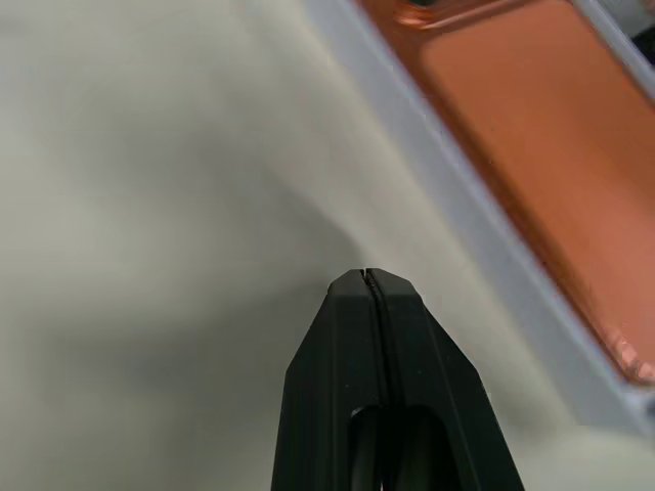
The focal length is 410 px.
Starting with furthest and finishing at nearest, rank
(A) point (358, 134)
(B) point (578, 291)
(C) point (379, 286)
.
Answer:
(A) point (358, 134), (B) point (578, 291), (C) point (379, 286)

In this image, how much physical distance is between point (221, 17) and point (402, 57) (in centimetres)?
6.1

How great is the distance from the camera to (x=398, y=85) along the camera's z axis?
0.123 meters

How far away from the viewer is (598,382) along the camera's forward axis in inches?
4.11

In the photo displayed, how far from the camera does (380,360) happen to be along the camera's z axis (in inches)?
2.56

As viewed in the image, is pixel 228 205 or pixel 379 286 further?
pixel 228 205

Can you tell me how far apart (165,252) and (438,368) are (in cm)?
7.3

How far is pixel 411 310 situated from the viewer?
0.072 metres

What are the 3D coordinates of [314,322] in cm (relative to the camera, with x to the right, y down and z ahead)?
(-0.2, 1.4, 7.5)

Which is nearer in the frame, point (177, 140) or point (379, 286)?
point (379, 286)

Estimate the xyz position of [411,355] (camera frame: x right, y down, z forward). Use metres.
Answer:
(0.013, 0.017, 0.063)

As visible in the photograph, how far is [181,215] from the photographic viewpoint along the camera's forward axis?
0.106 metres

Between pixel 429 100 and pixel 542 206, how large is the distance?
0.144ft

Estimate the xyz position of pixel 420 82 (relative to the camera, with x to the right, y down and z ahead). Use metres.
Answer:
(0.027, -0.049, 0.120)

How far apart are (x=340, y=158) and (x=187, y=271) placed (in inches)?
2.19

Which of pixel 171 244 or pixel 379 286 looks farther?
pixel 171 244

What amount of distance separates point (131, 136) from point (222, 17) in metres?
0.053

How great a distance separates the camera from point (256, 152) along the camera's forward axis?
0.386ft

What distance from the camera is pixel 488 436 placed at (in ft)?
0.181

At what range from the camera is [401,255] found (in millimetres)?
116

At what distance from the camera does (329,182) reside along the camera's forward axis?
119 millimetres

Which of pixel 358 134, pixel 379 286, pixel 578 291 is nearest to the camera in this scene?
pixel 379 286

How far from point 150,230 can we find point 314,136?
55 mm
